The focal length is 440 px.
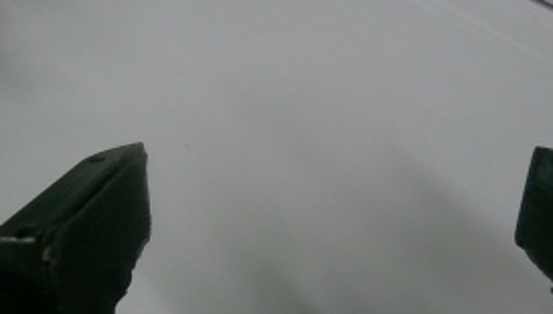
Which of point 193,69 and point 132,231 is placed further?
point 193,69

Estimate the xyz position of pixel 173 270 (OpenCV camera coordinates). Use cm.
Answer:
(-4.1, 4.5, 17.7)

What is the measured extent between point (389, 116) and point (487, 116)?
0.045 metres

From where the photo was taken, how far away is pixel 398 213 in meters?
0.182

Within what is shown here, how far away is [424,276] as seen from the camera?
16.9 cm

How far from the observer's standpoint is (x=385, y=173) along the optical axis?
19.2 centimetres

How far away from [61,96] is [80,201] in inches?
7.14

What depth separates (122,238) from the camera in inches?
3.09

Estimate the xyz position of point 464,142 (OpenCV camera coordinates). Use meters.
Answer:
(0.086, -0.006, 0.197)

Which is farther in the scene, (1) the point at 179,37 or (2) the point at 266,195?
(1) the point at 179,37

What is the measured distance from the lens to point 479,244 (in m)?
0.173

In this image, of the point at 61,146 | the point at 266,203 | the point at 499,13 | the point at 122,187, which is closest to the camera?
the point at 122,187

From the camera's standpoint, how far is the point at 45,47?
0.247m

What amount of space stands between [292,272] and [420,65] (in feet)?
0.406

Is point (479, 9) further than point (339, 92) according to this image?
Yes

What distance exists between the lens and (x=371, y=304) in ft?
0.540

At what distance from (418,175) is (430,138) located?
21mm

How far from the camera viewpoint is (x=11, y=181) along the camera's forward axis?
0.204 meters

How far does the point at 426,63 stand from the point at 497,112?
0.043m

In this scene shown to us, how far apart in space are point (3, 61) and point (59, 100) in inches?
1.92

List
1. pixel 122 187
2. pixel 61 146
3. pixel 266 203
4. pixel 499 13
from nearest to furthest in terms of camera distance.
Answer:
pixel 122 187
pixel 266 203
pixel 61 146
pixel 499 13

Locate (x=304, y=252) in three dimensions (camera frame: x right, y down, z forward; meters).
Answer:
(0.012, 0.038, 0.177)

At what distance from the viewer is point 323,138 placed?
204mm
